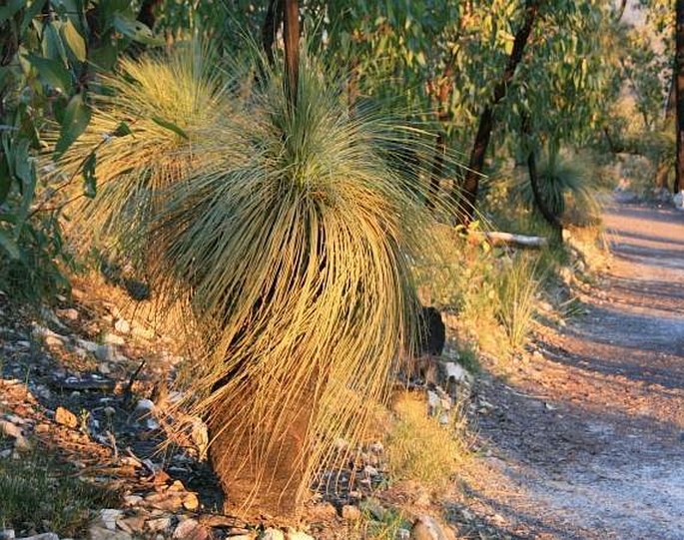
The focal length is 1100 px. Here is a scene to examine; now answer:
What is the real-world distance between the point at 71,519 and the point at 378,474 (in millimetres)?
1847

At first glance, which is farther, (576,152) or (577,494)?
(576,152)

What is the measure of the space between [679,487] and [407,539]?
88.1 inches

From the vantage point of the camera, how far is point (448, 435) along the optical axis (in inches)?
239

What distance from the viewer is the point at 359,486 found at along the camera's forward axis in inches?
197

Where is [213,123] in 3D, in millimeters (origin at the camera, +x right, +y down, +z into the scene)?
(-516, -588, 4398)

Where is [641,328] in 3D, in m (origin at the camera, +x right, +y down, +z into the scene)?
(3.21, 0.63, 11.76)

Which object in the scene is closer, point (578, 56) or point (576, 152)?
point (578, 56)

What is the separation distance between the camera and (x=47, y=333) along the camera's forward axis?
6121 millimetres

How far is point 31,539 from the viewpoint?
3488 millimetres

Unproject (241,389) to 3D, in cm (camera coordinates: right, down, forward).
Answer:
(-38, 45, 411)

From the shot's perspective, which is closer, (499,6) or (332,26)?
(332,26)

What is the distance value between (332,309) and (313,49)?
2097 millimetres

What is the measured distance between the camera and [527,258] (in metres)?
13.1

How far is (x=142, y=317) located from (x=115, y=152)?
2.15 m

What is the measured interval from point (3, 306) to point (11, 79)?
402cm

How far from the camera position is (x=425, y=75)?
1000 centimetres

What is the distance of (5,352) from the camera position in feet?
18.7

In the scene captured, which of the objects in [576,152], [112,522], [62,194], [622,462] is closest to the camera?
[112,522]

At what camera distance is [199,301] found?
405cm

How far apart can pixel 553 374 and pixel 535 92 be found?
4007 millimetres

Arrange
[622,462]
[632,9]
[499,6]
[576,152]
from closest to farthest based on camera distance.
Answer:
[622,462]
[499,6]
[576,152]
[632,9]

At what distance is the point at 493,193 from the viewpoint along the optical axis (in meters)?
16.5
